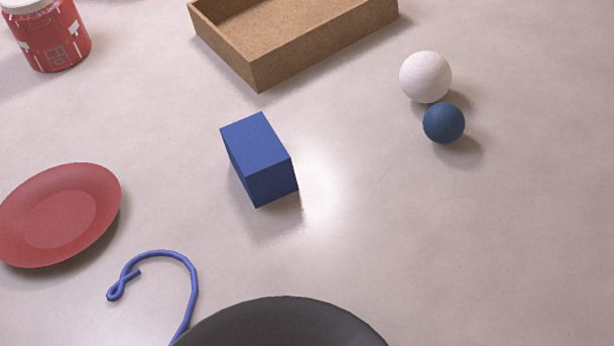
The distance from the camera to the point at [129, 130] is 85 centimeters.
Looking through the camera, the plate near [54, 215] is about 76 centimeters away.
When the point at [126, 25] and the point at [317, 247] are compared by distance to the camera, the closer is the point at [317, 247].
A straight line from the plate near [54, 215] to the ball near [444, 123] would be 42 centimeters long.
